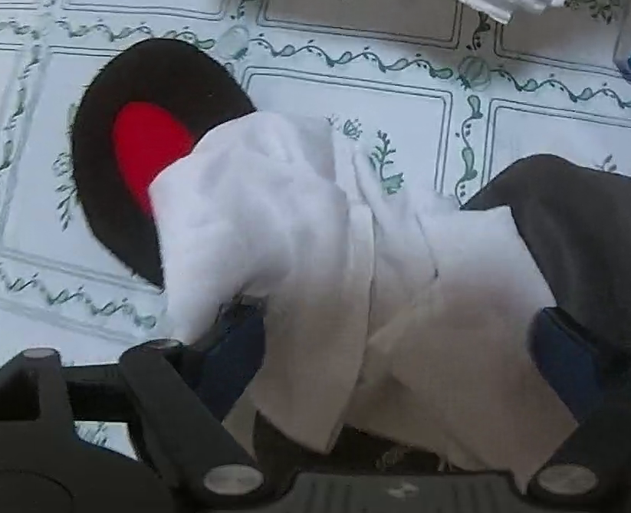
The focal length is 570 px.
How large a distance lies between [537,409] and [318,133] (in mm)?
107

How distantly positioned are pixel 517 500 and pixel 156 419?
0.171ft

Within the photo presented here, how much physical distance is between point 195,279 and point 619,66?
0.528 feet

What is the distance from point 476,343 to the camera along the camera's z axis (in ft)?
0.48

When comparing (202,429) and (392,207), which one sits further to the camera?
(392,207)

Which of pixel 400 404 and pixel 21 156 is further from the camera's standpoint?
pixel 21 156

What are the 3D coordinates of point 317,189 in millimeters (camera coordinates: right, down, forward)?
(0, -19, 162)

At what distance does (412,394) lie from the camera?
0.532 feet

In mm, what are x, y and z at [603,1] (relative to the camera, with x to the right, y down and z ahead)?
(108, -95, 182)

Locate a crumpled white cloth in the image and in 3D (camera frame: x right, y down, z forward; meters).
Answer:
(339,244), at (0.007, -0.003, 0.161)

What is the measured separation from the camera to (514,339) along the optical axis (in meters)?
0.15

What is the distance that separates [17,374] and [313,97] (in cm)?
13.8

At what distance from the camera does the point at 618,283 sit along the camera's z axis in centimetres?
14.2

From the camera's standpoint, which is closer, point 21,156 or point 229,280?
point 229,280

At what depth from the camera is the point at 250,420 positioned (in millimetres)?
173

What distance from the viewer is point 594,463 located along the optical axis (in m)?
0.06

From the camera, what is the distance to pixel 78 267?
7.60 inches

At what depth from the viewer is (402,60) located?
7.42 inches
